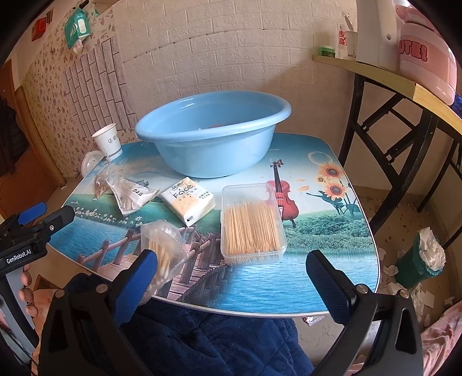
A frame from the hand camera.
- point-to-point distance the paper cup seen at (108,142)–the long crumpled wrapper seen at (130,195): 261 millimetres
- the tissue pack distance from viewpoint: 207 millimetres
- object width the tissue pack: 47 millimetres
